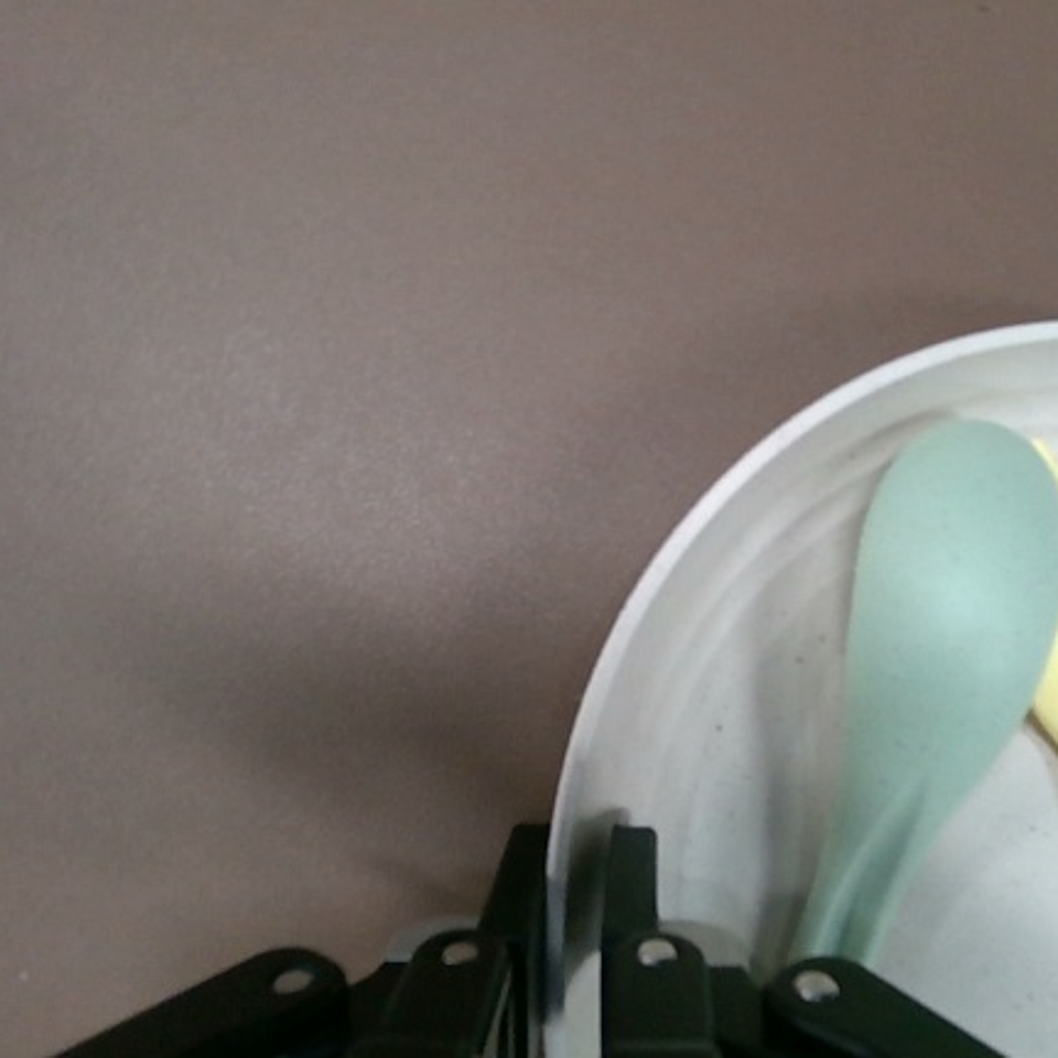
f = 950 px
- Would a 0.01 m gap between the fingers be too small for the spoon at (963,551)?
[A] Yes
[B] No
- A
- Move the spoon at (963,551), not the camera: which way, horizontally, gets it centred in the image?
[A] left
[B] right
- A
